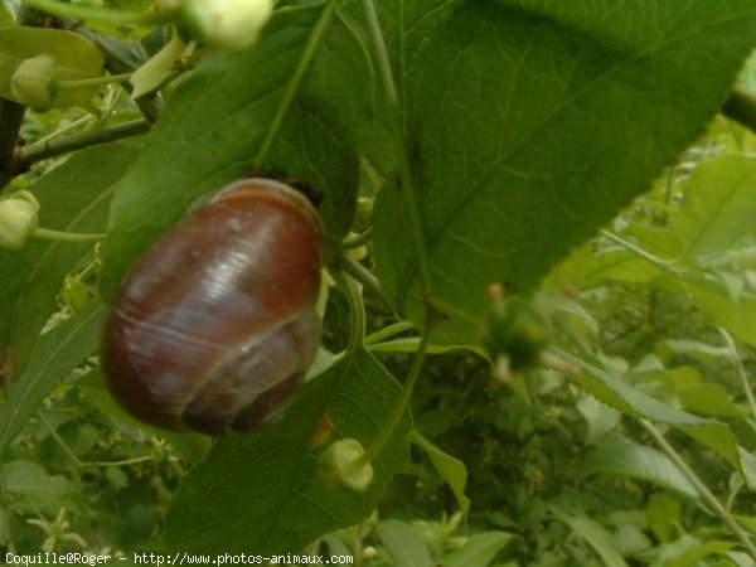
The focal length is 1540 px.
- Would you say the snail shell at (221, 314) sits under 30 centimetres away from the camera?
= Yes
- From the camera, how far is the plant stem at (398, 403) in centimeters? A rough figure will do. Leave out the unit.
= 13
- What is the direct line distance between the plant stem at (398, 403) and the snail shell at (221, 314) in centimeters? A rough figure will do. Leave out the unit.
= 2
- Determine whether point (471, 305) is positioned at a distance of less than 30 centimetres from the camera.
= Yes
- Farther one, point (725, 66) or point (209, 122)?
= point (209, 122)
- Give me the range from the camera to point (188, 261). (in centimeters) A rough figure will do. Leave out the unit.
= 12
